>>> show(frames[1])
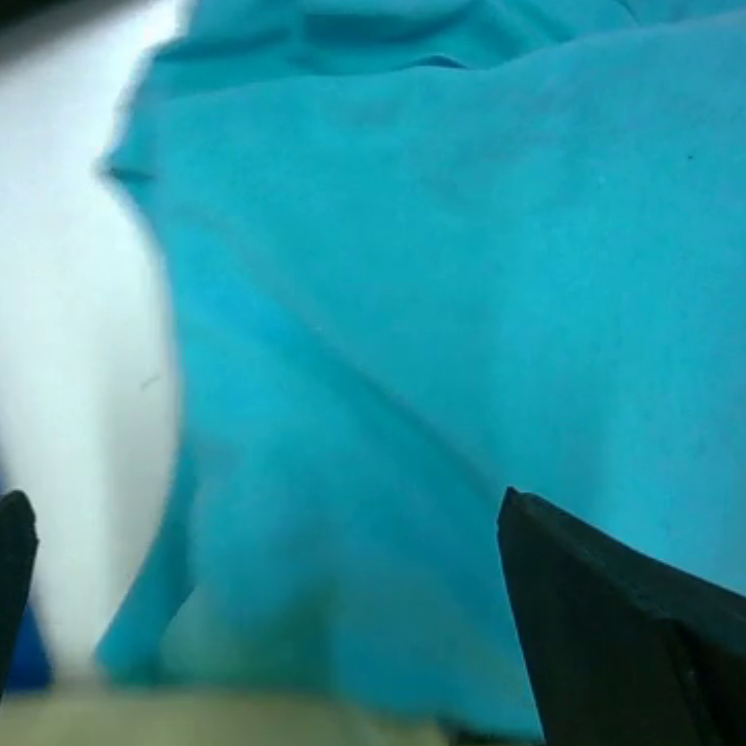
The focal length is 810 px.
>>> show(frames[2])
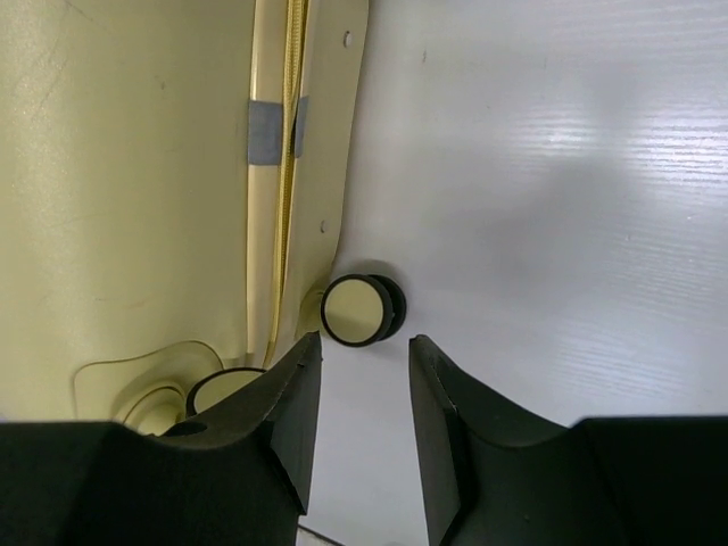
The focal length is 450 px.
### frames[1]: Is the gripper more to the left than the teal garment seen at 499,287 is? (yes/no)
yes

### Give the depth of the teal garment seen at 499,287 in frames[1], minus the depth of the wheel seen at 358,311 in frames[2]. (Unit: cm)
-10.5 centimetres

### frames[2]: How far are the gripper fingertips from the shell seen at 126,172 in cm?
12.5 centimetres

